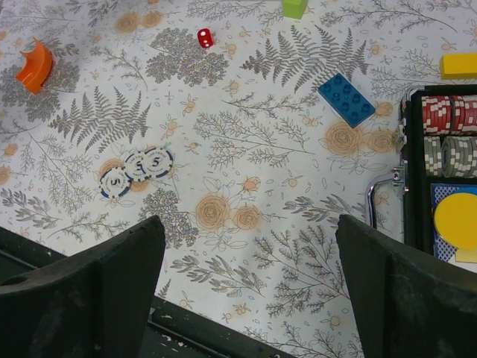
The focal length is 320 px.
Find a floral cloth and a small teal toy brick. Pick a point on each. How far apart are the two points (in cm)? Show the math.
Floral cloth: pixel (276, 167), depth: about 37.2 cm
Small teal toy brick: pixel (337, 91), depth: about 37.4 cm
Difference in the image plane: about 11.4 cm
Depth difference = 37.4 - 37.2 = 0.2 cm
Straight-line distance = sqrt(difference in the image plane^2 + depth difference^2) = sqrt(11.4^2 + 0.2^2) = 11.4 cm
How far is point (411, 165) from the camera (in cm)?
30.7
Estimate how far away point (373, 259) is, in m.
0.10
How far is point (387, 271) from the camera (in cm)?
9.3
